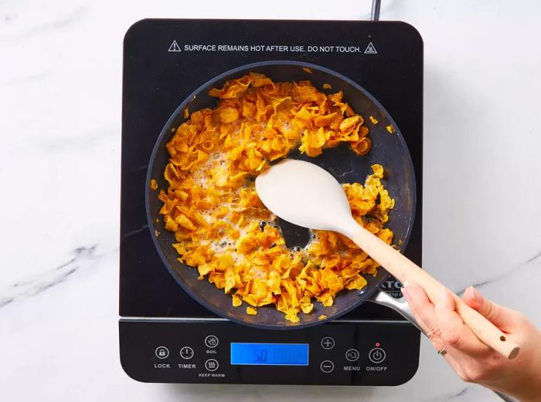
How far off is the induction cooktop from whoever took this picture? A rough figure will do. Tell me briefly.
Roughly 807 millimeters from the viewpoint.

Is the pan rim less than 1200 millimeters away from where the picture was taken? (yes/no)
yes

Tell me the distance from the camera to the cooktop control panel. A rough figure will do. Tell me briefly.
Its depth is about 805 millimeters.

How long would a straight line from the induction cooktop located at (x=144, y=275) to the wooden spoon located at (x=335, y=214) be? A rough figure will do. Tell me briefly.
I'd say 198 millimeters.

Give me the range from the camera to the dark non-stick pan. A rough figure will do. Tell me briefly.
Looks like 809 millimeters.

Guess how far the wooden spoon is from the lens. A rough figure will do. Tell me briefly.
Maybe 760 millimeters.

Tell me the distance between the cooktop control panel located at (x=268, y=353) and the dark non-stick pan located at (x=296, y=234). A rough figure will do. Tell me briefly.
Around 119 millimeters, point to point.

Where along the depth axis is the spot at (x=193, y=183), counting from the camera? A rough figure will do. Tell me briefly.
Roughly 805 millimeters from the viewpoint.

